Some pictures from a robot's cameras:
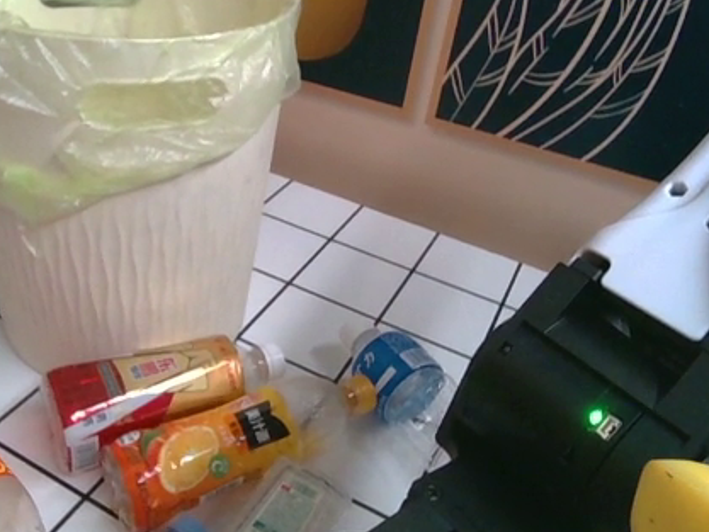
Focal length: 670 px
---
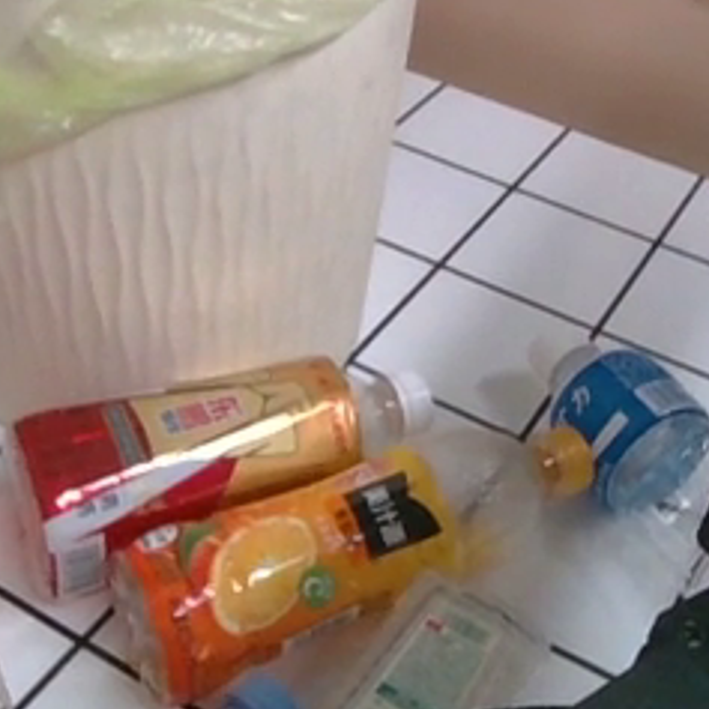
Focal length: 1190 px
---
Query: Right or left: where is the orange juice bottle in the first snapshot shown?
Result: left
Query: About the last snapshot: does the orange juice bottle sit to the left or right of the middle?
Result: left
